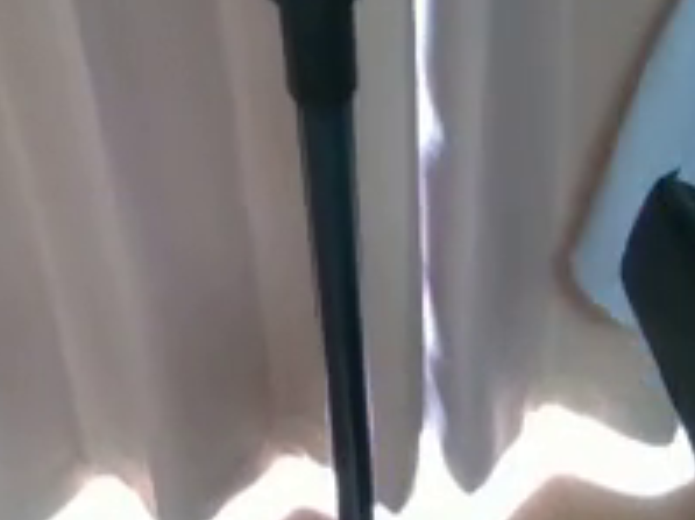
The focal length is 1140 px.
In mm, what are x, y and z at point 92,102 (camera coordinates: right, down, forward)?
(-166, -103, 727)

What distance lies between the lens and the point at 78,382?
992mm

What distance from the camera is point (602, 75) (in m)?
0.832

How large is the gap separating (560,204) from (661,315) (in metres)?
0.743

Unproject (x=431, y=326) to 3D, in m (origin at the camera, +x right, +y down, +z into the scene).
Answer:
(0.063, 0.054, 0.955)

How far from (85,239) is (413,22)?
0.285 metres

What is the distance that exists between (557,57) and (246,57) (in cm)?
20.9

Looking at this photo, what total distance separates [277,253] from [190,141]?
14.5 centimetres

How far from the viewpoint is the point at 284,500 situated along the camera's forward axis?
1.113 m

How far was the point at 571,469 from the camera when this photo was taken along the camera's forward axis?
1.124m

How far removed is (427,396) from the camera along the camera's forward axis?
101.7cm

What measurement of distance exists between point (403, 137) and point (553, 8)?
0.412 feet

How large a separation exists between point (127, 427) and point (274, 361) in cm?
14.8

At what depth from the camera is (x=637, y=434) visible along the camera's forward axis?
1.114m

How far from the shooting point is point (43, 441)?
3.368 feet

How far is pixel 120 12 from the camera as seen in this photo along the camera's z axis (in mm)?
705

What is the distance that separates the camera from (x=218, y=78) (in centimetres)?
78.5

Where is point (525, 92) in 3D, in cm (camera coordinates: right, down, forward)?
(11.5, -11.4, 81.2)
